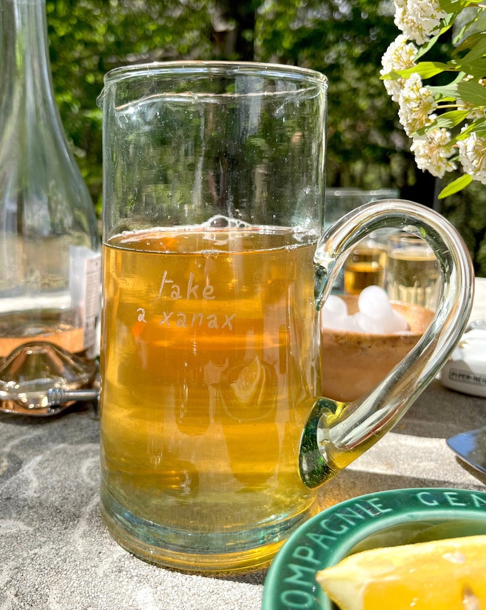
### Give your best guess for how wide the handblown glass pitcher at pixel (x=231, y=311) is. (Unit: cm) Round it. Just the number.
16

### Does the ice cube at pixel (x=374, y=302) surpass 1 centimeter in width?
yes

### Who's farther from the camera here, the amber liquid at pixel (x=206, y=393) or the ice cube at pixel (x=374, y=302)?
ice cube

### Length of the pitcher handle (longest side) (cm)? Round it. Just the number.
13

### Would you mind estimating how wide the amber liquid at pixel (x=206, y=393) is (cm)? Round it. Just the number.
9

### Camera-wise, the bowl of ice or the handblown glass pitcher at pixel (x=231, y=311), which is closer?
handblown glass pitcher

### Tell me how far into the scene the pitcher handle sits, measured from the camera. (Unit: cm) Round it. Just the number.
42

